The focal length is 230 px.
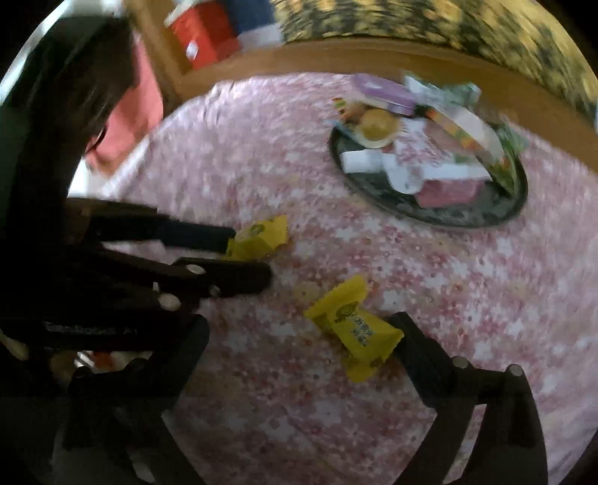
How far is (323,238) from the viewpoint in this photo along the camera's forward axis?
0.469 feet

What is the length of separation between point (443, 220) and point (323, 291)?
8.6 centimetres

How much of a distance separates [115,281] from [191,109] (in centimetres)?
42.4

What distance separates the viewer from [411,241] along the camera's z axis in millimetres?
126

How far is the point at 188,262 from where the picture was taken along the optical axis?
9.6 centimetres

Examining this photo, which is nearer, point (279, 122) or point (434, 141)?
point (434, 141)

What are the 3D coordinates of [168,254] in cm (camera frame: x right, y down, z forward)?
(-10.8, 0.3, 16.8)

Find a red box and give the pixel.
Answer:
[203,33]

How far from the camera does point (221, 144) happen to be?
9.74 inches

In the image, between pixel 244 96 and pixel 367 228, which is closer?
pixel 367 228

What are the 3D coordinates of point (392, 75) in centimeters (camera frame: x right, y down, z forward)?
(11.3, -21.3, 20.3)

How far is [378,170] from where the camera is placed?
0.459ft

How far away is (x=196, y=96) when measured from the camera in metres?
0.493

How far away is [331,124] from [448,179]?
14.9cm

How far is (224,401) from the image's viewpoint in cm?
9.0

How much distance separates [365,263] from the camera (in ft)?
0.418

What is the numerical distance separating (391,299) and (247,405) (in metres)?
0.092

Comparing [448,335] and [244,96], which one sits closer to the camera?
[448,335]
